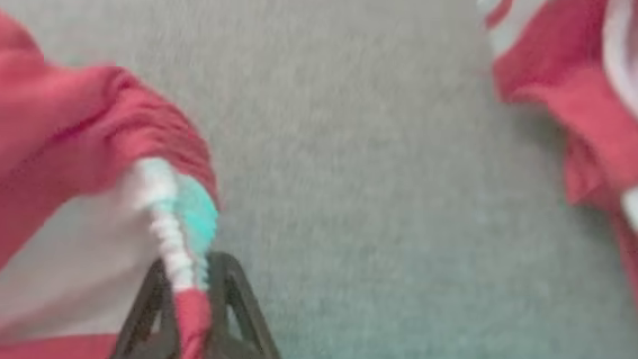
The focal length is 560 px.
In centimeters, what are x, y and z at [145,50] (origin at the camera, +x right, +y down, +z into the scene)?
(-6.3, -4.8, 19.8)

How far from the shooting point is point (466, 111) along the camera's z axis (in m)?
0.177

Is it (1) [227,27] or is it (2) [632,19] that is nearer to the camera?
(2) [632,19]

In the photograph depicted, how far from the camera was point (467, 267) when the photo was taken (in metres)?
0.143

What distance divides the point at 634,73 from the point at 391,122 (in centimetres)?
5.8

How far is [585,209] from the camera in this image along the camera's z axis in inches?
6.10

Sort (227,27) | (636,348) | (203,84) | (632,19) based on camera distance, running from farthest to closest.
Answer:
(227,27)
(203,84)
(632,19)
(636,348)

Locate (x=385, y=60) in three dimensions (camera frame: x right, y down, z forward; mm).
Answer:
(20, -38, 192)

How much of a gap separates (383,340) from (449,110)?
0.076 m

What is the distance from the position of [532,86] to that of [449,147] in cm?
2.5

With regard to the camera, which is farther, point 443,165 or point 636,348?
point 443,165

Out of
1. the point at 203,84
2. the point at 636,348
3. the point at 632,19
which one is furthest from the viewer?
the point at 203,84

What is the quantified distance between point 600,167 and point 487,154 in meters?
0.029

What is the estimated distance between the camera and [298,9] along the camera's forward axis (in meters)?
0.213

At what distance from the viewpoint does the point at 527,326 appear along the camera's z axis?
0.134 meters

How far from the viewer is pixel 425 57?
19.3 cm

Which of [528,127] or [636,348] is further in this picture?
[528,127]

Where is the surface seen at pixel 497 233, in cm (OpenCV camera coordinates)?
(4.3, 1.4, 14.9)

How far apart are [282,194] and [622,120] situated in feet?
0.264

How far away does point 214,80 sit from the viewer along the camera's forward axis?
0.609 ft

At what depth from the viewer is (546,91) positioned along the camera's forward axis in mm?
160

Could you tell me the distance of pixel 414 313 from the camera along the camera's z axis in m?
0.135

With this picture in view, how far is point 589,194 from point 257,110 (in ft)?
0.296
